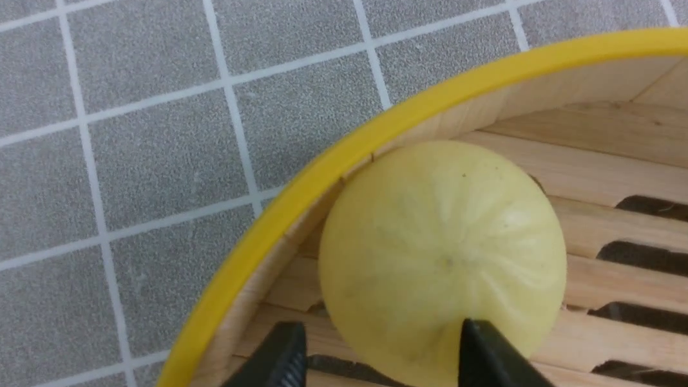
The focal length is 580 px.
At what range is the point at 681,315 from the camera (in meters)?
0.153

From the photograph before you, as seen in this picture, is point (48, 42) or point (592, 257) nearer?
point (592, 257)

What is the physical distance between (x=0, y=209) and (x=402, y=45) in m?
0.143

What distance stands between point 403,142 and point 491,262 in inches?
1.50

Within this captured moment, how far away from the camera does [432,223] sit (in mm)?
127

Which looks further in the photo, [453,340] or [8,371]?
[8,371]

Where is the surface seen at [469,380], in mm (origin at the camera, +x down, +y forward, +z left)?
(35, 107, -23)

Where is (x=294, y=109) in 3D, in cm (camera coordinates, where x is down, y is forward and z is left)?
(-2.8, 19.6, 1.7)

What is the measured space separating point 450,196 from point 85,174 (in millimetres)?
127

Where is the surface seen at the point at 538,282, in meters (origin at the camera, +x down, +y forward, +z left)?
(0.020, 0.127, -0.043)

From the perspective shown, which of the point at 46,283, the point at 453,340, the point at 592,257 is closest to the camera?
the point at 453,340

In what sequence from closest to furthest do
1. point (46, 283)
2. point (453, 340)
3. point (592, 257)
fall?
point (453, 340) → point (592, 257) → point (46, 283)

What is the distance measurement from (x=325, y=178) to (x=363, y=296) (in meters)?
0.028

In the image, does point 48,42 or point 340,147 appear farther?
point 48,42

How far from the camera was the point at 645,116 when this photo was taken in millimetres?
159

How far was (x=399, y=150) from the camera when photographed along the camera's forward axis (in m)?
0.141

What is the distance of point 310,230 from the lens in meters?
0.149

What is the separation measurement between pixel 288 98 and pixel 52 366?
0.369 feet

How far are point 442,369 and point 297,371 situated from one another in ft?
0.130

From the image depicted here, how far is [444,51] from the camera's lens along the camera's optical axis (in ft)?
0.646

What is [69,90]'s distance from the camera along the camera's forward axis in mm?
202

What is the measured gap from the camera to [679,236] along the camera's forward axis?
15.4 centimetres

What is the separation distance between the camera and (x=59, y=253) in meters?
0.190
